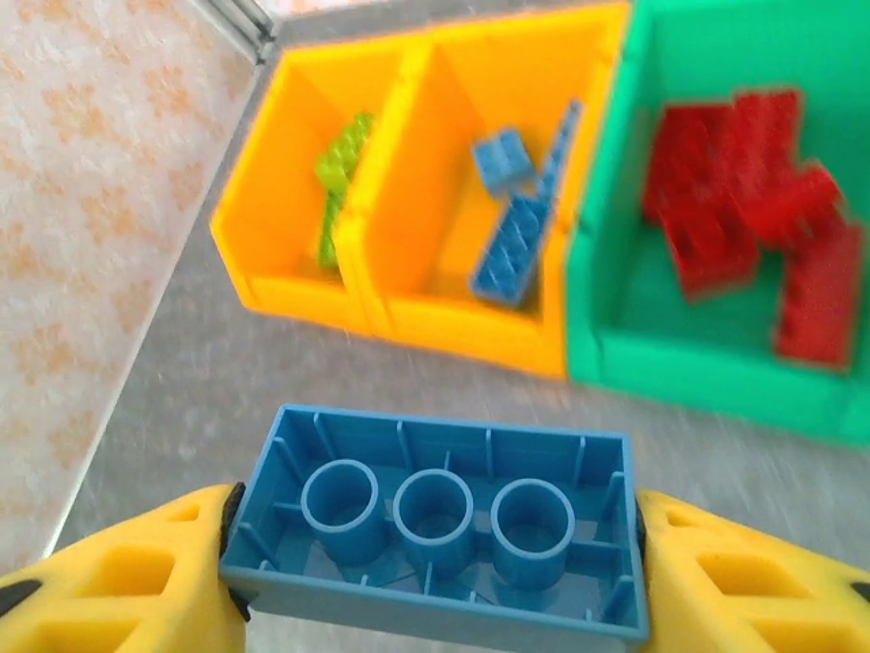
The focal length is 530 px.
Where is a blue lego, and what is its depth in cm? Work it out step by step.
Pixel: (503, 162)
Endpoints: (478, 173), (526, 149)
Apparent span = sqrt((526 - 478)^2 + (173 - 149)^2) = 54 px
Physical span: about 3.2 cm
Depth = focal length * physical span / apparent span = 530 * 3.2 / 54 = 31.4 cm
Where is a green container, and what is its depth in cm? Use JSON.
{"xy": [704, 357], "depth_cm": 21.6}
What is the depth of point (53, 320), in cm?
48.5
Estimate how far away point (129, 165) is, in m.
0.522
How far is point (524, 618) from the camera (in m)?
0.075
